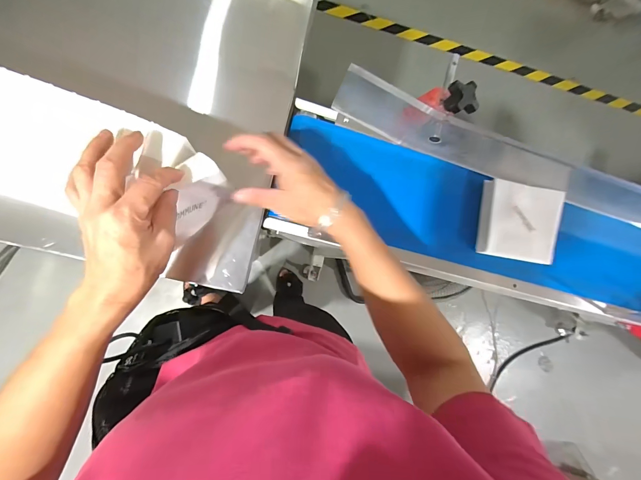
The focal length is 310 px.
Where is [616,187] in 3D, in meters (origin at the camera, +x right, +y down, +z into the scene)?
(0.768, -0.136, 0.804)

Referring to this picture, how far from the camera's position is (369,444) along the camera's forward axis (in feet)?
0.583

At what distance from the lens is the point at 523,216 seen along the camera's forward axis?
1.623ft

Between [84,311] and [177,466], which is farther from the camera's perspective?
[84,311]

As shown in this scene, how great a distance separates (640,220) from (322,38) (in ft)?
4.692

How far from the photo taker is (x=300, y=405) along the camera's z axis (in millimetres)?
196

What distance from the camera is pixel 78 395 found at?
0.878ft

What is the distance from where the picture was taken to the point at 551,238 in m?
0.490

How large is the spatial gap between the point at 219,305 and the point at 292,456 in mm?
1087

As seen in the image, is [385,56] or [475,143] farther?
[385,56]

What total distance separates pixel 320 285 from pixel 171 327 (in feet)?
2.803

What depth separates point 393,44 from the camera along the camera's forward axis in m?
1.399

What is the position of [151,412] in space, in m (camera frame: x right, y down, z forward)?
(-0.113, 0.116, 0.208)

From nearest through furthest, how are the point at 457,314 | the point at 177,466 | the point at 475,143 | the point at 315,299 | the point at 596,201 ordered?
the point at 177,466 < the point at 475,143 < the point at 596,201 < the point at 315,299 < the point at 457,314

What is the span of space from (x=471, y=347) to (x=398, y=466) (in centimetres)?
144.6

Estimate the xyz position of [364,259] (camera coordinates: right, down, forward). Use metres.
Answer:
(0.048, 0.021, 0.339)

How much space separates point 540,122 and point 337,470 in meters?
1.959

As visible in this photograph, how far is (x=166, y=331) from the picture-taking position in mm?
394

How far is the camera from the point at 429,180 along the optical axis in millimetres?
514

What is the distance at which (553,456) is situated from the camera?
1530 millimetres

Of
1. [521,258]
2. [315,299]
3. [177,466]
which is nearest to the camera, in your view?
[177,466]

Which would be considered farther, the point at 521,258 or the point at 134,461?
the point at 521,258

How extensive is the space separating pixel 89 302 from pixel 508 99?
1875 millimetres
